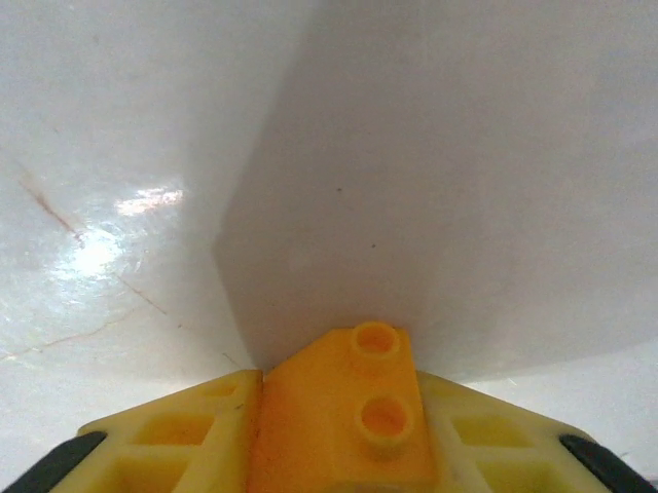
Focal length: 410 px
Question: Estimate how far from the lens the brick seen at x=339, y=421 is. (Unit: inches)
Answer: 2.6 in

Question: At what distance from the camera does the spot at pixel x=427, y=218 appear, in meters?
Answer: 0.069 m

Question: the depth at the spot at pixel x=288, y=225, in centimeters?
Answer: 7.0 cm

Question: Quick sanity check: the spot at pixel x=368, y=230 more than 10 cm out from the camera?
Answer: no

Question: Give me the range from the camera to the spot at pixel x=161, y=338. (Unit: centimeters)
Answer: 8.7 cm

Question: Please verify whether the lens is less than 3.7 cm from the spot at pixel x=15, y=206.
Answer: no

